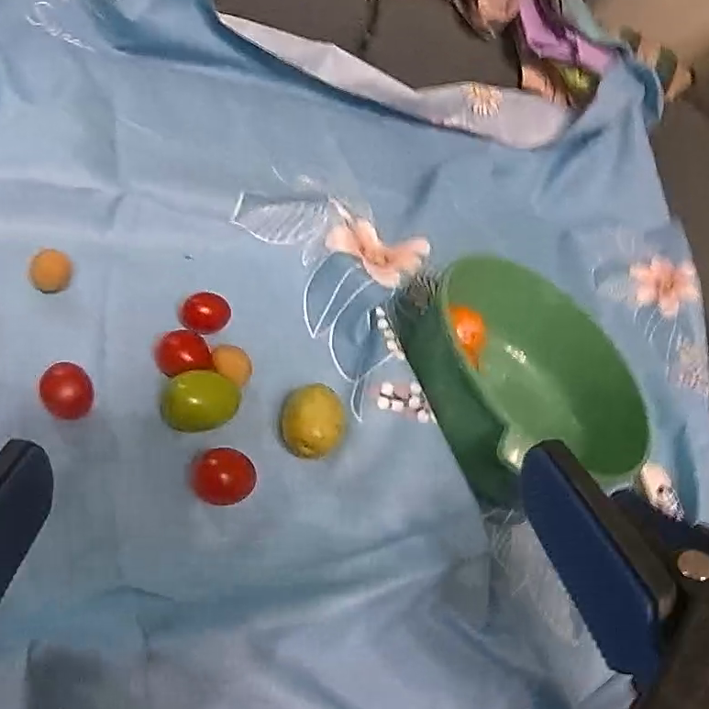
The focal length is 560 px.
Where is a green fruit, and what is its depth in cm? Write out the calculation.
Position in the image: (197, 399)
Endpoints: (160, 401), (239, 401)
Span in the image = 239 − 160 = 79 px
Physical span ≈ 4.2 cm
Depth = focal length × physical span / span in the image = 560 × 4.2 / 79 = 29.8 cm
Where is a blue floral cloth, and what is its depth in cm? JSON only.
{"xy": [279, 672], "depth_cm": 19.6}
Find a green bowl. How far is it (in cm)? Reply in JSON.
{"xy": [548, 379], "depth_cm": 45.4}
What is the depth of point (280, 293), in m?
0.403
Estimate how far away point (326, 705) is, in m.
0.198
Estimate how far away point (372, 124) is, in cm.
68.6
